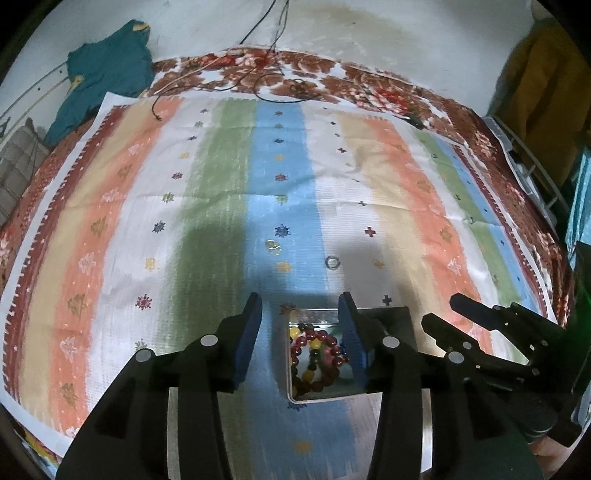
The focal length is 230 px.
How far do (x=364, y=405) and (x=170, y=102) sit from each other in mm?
800

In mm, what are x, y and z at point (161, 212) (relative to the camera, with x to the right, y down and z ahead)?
(-217, -49, 306)

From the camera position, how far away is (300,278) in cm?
30.3

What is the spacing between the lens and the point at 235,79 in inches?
23.17

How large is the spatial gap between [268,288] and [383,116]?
2.240 feet

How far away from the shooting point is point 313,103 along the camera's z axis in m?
0.587

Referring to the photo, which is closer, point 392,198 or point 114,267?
point 114,267

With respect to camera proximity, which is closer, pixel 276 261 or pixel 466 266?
pixel 276 261

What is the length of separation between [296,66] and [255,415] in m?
0.998

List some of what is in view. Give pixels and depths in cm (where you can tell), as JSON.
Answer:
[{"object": "silver ring", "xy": [332, 262]}, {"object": "red beads", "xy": [325, 355], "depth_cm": 24.8}, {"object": "small clear jewel", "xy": [274, 246]}]

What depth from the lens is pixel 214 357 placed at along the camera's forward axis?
0.071 meters

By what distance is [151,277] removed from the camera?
0.254 meters

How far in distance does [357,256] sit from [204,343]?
0.946 feet

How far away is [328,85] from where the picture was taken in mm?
660

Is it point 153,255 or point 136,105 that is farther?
point 136,105

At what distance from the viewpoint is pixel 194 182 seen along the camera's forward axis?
352mm

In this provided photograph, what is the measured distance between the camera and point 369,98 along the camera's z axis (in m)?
0.679

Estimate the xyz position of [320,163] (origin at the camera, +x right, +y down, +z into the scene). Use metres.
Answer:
(0.042, -0.161, 0.434)
